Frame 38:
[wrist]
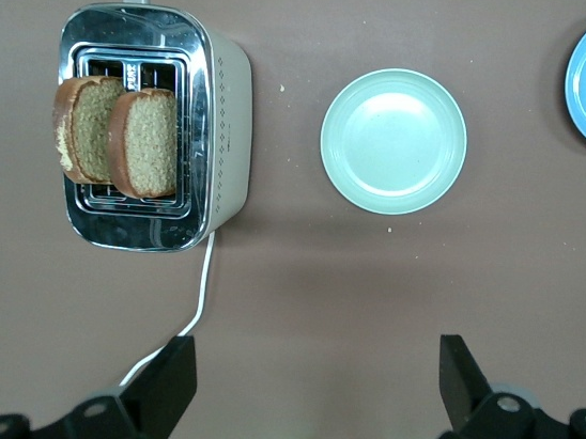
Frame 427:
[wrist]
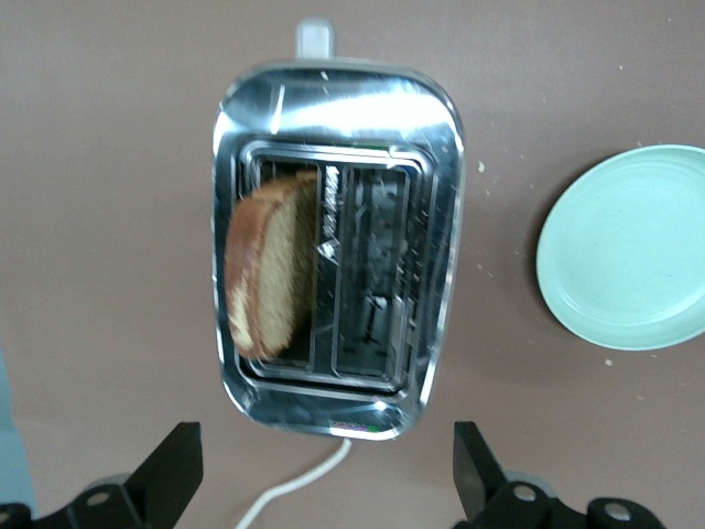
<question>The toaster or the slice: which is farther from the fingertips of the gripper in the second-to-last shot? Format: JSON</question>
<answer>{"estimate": "toaster"}</answer>
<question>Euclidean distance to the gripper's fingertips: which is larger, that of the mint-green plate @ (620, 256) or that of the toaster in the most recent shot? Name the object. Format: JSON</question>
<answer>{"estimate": "mint-green plate"}</answer>
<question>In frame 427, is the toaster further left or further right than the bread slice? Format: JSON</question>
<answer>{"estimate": "right"}</answer>
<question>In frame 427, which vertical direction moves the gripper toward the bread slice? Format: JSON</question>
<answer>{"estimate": "up"}</answer>
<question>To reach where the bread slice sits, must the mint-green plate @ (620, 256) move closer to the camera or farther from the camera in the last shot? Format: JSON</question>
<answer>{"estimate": "closer"}</answer>
